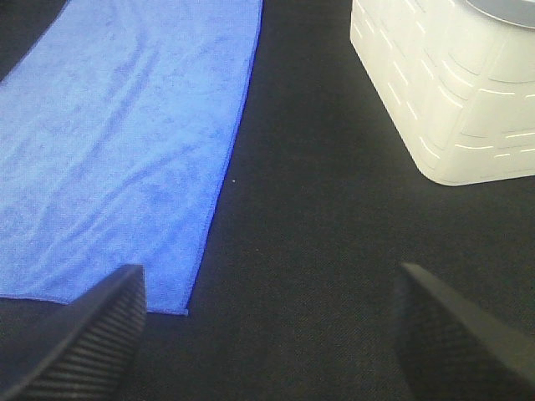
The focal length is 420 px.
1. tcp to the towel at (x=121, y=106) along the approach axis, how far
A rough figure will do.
around 15in
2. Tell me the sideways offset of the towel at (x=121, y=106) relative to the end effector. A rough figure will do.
6in left
